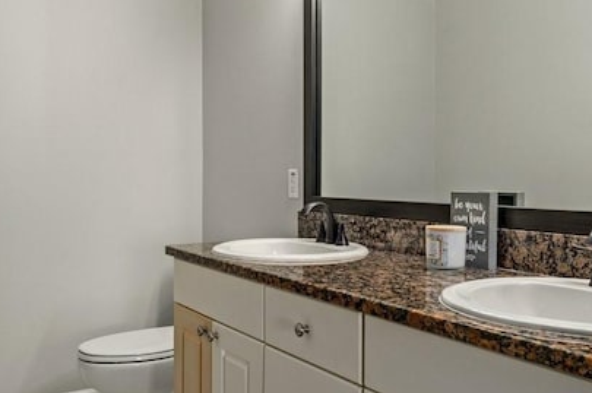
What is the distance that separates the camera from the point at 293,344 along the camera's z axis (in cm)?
142

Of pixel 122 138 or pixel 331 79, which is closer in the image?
pixel 331 79

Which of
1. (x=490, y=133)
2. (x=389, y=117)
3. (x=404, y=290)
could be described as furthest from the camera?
(x=389, y=117)

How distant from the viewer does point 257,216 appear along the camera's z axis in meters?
2.59

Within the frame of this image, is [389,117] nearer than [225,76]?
Yes

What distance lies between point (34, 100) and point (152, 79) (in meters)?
0.57

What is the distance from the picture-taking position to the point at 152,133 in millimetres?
2880

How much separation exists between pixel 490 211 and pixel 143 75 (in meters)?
1.91

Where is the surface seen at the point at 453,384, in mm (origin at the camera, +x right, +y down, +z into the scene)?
(269, 322, 1012)

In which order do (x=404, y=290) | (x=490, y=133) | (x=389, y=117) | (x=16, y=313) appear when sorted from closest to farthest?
(x=404, y=290) → (x=490, y=133) → (x=389, y=117) → (x=16, y=313)

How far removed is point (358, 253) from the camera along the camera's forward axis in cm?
174

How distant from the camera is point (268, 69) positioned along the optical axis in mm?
2510

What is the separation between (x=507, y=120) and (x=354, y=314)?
0.72m

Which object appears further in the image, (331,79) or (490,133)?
(331,79)

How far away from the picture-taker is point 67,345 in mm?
2689

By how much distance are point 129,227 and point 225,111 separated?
73cm

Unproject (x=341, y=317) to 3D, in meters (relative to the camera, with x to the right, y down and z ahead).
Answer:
(0.10, 0.26, 1.26)

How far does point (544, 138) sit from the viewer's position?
1.48m

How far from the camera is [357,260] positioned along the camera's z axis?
5.56ft

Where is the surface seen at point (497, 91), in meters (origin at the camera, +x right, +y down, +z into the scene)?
(0.54, -0.28, 1.60)

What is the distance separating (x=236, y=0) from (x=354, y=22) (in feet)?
2.84

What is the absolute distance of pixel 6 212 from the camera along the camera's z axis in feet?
8.25

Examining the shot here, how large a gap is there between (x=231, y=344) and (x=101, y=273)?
131cm
